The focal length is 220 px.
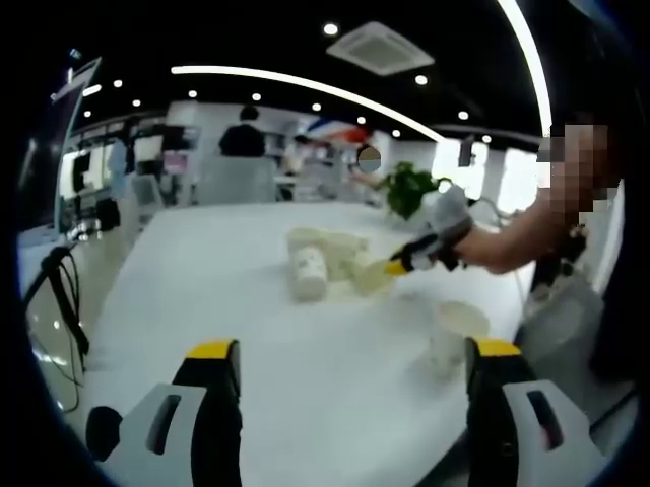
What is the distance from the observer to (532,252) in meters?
0.22

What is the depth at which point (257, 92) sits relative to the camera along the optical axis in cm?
357.2

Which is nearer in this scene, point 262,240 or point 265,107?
point 262,240

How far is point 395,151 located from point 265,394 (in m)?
6.30

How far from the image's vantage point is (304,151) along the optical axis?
14.802 ft

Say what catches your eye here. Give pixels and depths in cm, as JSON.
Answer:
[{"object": "potted plant", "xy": [406, 188], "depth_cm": 83.1}, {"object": "lone upright cup", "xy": [454, 335], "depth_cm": 19.7}]

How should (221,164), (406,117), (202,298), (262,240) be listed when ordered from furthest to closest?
(406,117), (221,164), (262,240), (202,298)

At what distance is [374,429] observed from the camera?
155mm

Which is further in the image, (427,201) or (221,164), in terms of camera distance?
(221,164)

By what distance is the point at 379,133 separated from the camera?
532.8 cm

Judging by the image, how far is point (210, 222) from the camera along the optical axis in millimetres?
677

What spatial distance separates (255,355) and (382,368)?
15.6 cm

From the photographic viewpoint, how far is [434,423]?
15.8 cm

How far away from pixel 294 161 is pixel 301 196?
218.8 cm

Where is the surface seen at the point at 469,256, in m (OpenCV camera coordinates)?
(0.185, 0.010, 0.292)

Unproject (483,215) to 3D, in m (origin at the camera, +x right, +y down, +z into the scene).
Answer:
(3.083, -0.774, 4.174)

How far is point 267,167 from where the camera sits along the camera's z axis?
1.10 m

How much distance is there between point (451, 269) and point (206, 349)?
34.1 cm
